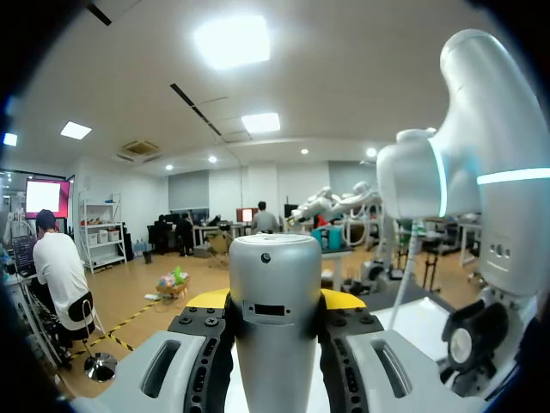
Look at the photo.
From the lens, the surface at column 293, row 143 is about 374.2 cm away.
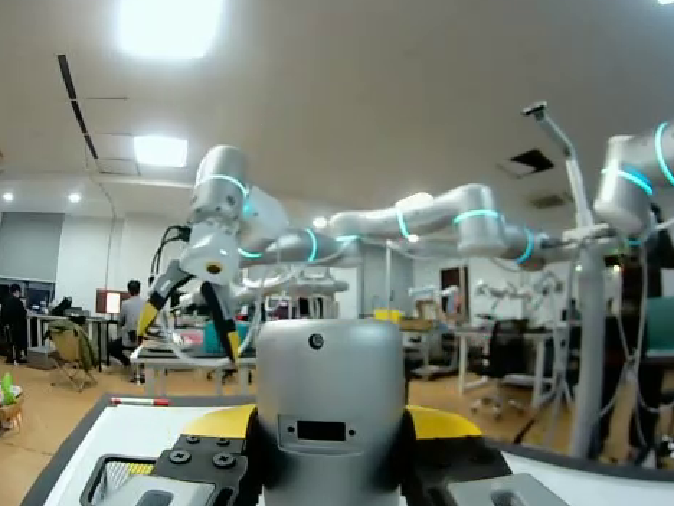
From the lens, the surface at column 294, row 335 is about 8.3 cm away.
